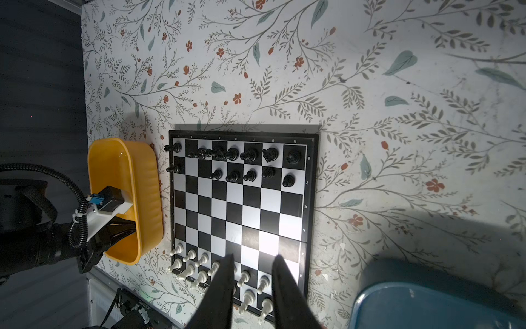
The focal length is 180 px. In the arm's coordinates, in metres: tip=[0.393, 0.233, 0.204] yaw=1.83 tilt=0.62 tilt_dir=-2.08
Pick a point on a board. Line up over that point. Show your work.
Board: at (249, 220)
Going straight down, the gripper lands at: (310, 193)
Error right in the picture ≈ -0.095 m
Error up in the picture ≈ -0.050 m
Picture right, in the arm's axes = (cos(yaw), sin(yaw)) = (cos(1.83), sin(1.83)) = (-0.256, 0.967)
Picture up, in the arm's axes = (-sin(yaw), cos(yaw)) = (-0.967, -0.256)
Move = error right * picture right + error up * picture up = -0.095 * (-0.256, 0.967) + (-0.050) * (-0.967, -0.256) = (0.073, -0.079) m
New position = tip + move = (0.393, 0.233) + (0.073, -0.079) = (0.466, 0.154) m
Distance to move = sqrt(0.073^2 + (-0.079)^2) = 0.108 m
Already lined up (within 0.02 m)? 0.108 >= 0.02, so no
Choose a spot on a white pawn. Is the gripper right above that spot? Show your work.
White pawn: at (249, 297)
Going straight down, the gripper lands at: (310, 193)
Error right in the picture ≈ -0.095 m
Error up in the picture ≈ -0.170 m
Picture right, in the arm's axes = (cos(yaw), sin(yaw)) = (cos(1.83), sin(1.83)) = (-0.256, 0.967)
Picture up, in the arm's axes = (-sin(yaw), cos(yaw)) = (-0.967, -0.256)
Move = error right * picture right + error up * picture up = -0.095 * (-0.256, 0.967) + (-0.170) * (-0.967, -0.256) = (0.189, -0.048) m
New position = tip + move = (0.393, 0.233) + (0.189, -0.048) = (0.582, 0.185) m
Distance to move = sqrt(0.189^2 + (-0.048)^2) = 0.195 m
Lined up (within 0.02 m)? 0.195 >= 0.02, so no
